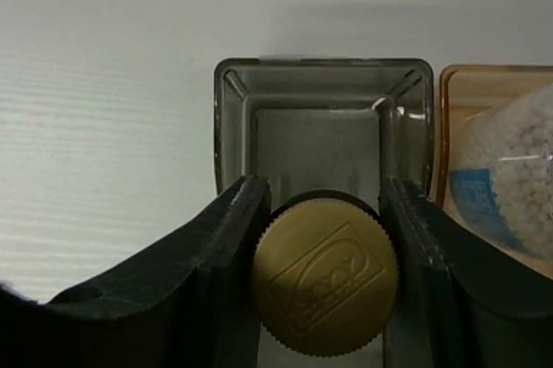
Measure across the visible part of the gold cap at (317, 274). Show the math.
True size ≈ 2.6 cm
Endpoints: (252, 274), (398, 274)
Size in the image = 398 - 252 = 146 px
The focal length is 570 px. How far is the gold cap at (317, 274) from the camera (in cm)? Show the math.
Depth = focal length · true size / size in the image = 570 · 2.6 / 146 = 10.2 cm
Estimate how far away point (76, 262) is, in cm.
25.6
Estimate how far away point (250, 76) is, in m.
0.21
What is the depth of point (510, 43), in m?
0.28
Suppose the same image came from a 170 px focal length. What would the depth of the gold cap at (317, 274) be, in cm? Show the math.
Depth = focal length · true size / size in the image = 170 · 2.6 / 146 = 3.0 cm
